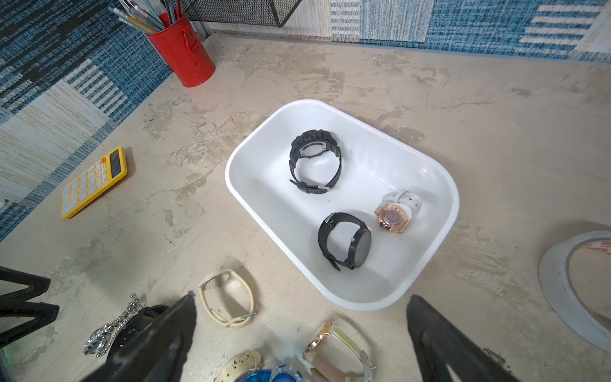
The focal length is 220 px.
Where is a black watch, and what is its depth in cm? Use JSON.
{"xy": [312, 138], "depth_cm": 29.5}
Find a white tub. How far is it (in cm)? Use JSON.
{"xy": [382, 166], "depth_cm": 27.7}
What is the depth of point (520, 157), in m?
0.27
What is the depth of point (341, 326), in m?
0.23
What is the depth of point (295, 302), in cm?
24.9
